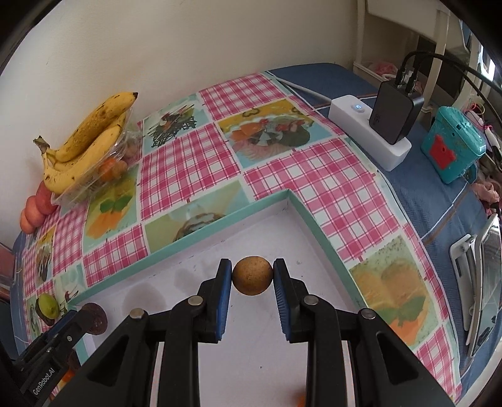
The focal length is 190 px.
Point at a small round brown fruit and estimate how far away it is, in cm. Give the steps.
Pixel: (253, 275)
Endpoints: (252, 255), (252, 296)
Size in pixels = 296 - 255 = 41 px
Actual size ≈ 2.5 cm
Distance from the camera = focal length * actual size / size in pixels = 190 * 2.5 / 41 = 11.6 cm
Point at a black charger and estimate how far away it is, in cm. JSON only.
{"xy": [396, 111], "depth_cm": 12.6}
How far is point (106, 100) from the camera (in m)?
0.174
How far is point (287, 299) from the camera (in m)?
0.077
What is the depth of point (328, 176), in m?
0.175
